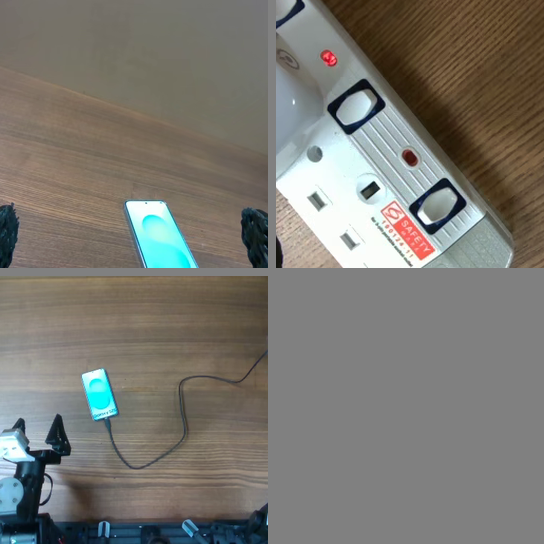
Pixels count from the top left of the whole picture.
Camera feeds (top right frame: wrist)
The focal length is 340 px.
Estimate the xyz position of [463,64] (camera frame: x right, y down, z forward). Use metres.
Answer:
(0.025, -0.031, 0.154)

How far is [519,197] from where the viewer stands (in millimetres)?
157

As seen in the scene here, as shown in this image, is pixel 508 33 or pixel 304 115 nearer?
pixel 304 115

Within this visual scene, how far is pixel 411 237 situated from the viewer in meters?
0.145

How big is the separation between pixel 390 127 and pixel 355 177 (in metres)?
0.026

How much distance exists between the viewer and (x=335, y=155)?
0.148 metres

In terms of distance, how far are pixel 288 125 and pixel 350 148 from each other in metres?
0.030

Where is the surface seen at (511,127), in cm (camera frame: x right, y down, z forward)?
(4.7, -0.3, 15.3)

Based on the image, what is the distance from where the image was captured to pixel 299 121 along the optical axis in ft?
0.416

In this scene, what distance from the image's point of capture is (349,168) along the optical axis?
0.147 meters

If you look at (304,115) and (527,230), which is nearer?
(304,115)

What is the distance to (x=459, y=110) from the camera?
0.518ft

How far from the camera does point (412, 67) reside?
0.160m

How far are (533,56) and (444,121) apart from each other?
0.163 feet

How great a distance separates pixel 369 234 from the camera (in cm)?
14.9

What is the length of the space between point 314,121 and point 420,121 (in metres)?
0.050

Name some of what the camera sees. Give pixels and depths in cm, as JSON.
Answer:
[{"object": "small red light", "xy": [328, 57], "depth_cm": 14.7}]
